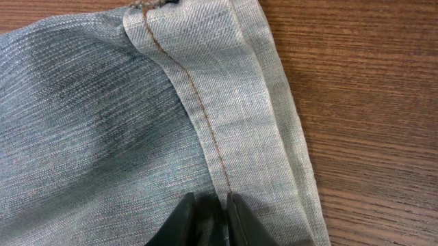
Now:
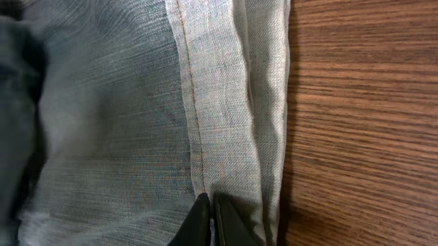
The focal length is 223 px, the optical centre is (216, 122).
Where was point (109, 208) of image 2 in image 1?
out of view
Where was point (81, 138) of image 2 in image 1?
out of view
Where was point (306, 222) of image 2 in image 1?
out of view
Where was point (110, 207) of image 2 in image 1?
out of view
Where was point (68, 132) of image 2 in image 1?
out of view
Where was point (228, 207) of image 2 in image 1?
on the gripper
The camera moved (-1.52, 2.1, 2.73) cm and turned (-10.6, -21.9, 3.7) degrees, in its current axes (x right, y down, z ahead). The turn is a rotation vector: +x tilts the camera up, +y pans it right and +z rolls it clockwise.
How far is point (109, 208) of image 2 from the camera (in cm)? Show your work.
Same point in image 1: out of view, so can't triangulate
Depth ≈ 14.6 cm
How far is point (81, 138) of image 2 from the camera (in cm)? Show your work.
Same point in image 1: out of view, so can't triangulate
Depth ≈ 16.4 cm
